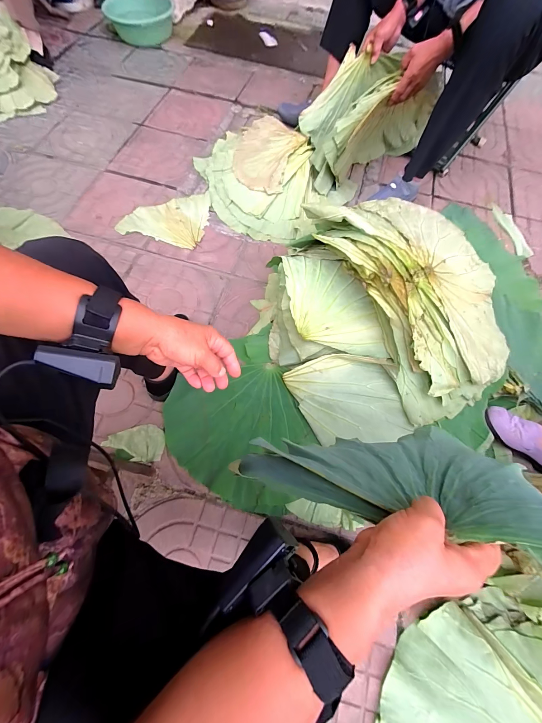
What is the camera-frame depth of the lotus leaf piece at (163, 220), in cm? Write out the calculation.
Edge pixels: (115, 229), (209, 209)
Actual size parallel to the image plane ≈ 33.5 cm
Size in pixels = sqrt((209 - 115)^2 + (229 - 209)^2) = 96 px
Focal length ≈ 280 px
Distance from the camera = focal length * actual size / size in pixels = 280 * 33.5 / 96 = 97.7 cm
